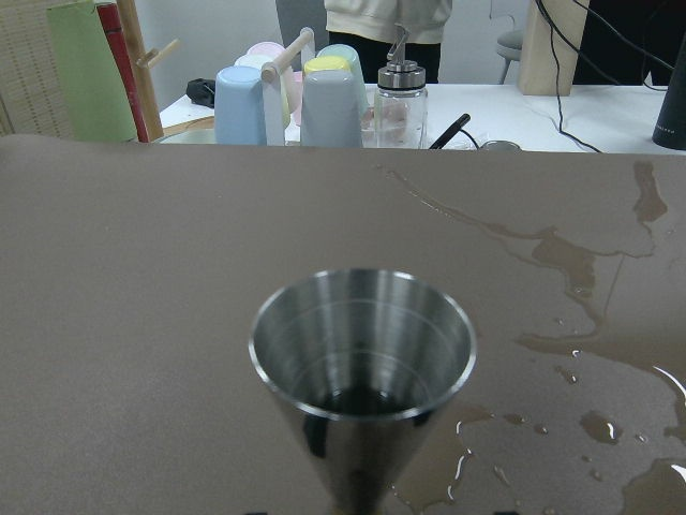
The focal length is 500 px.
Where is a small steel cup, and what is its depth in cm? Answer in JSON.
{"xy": [360, 351], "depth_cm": 13.0}
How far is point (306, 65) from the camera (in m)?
0.60
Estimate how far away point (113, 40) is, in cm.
60.5
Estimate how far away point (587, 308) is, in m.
0.29
